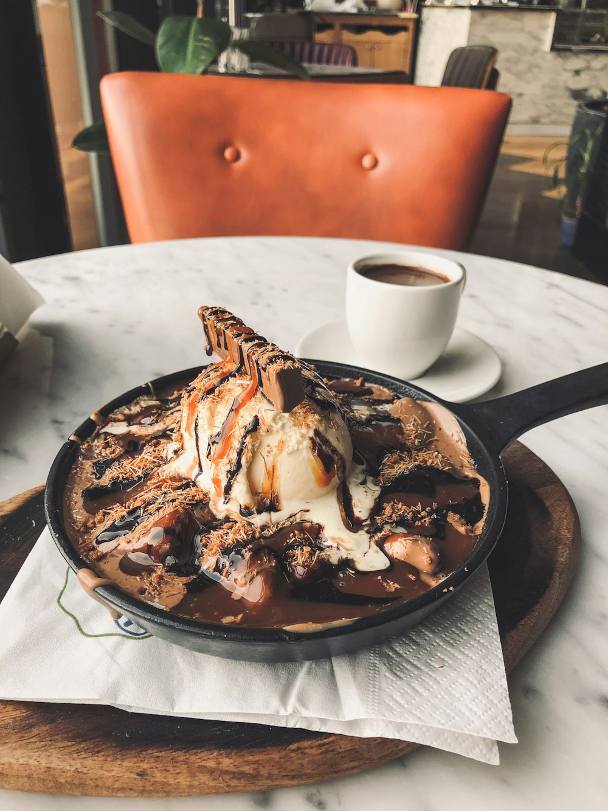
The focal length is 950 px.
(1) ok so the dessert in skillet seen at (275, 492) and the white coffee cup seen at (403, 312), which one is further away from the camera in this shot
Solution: white coffee cup
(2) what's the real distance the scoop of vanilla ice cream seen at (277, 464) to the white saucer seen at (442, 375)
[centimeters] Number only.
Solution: 20.1
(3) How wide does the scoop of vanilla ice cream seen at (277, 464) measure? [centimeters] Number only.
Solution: 6.8
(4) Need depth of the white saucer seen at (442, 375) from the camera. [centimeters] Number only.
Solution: 59.4
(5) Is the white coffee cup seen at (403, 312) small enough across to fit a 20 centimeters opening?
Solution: yes
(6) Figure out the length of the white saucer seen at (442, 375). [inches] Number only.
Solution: 5.1
